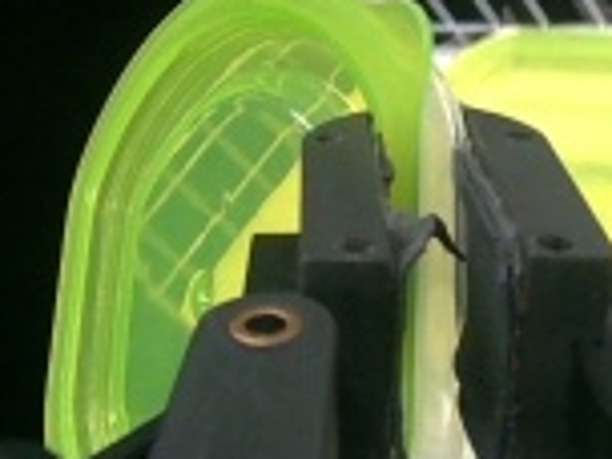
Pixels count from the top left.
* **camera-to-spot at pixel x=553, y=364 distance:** 8.0 centimeters.
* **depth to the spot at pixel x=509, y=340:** 8.0 centimeters.
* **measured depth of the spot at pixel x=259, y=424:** 6.3 centimeters.
